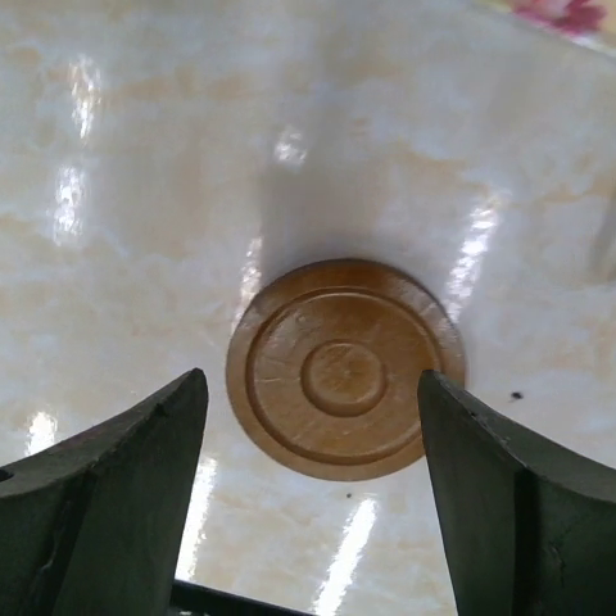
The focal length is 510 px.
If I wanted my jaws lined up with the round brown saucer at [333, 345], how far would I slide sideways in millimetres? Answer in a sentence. The left/right displacement of the round brown saucer relative to the tool tip is 7 millimeters right.
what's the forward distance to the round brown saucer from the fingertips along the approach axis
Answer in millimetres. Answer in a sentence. Ignoring sideways offset, the round brown saucer is ahead of the fingertips along the gripper's axis by 55 millimeters.
